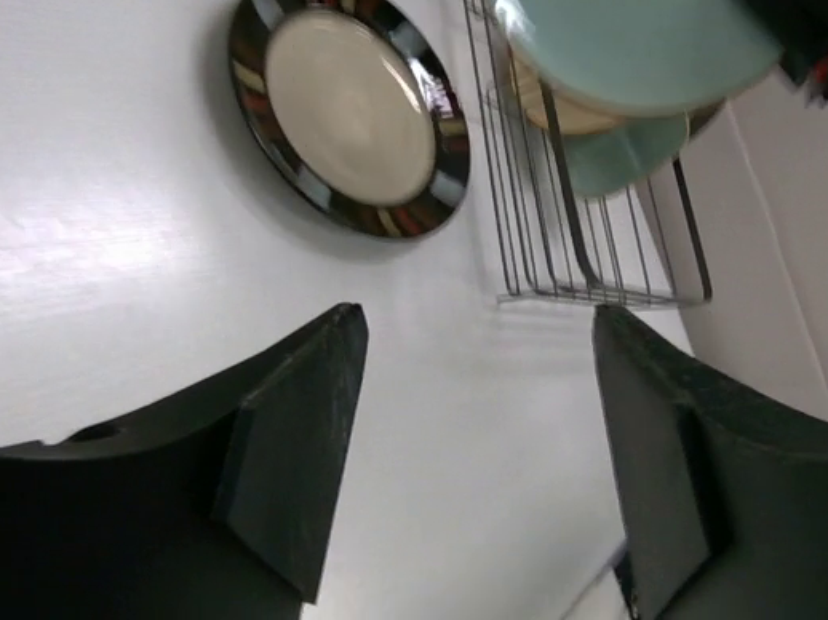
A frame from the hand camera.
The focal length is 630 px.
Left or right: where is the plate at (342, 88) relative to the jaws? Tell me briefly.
Horizontally, the plate at (342, 88) is offset from the gripper to the left.
